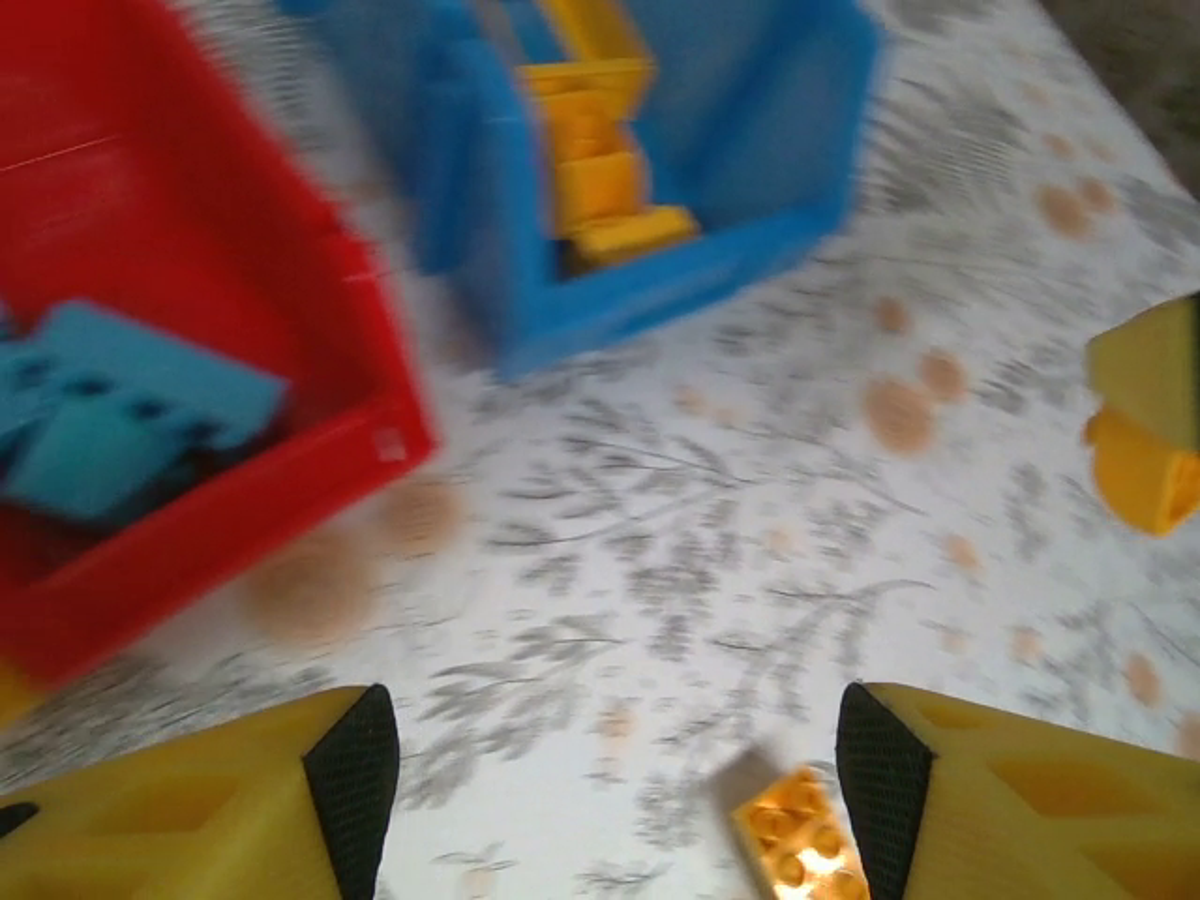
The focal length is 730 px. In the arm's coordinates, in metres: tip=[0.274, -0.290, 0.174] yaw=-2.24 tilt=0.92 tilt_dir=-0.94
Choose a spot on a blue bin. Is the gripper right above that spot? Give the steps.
Blue bin: pixel (747, 130)
Going straight down, the gripper lands at: (453, 753)
Error right in the image ≈ 0.094 m
Error up in the image ≈ 0.239 m
Image right, in the arm's axes = (cos(yaw), sin(yaw)) = (cos(-2.24), sin(-2.24)) = (-0.620, -0.784)
Image up, in the arm's axes = (-sin(yaw), cos(yaw)) = (0.784, -0.620)
Move = error right * image right + error up * image up = 0.094 * (-0.620, -0.784) + 0.239 * (0.784, -0.620) = (0.129, -0.222) m
New position = tip + move = (0.274, -0.290) + (0.129, -0.222) = (0.403, -0.512) m
Distance to move = sqrt(0.129^2 + (-0.222)^2) = 0.257 m
Lined up (within 0.02 m)? 0.257 >= 0.02, so no
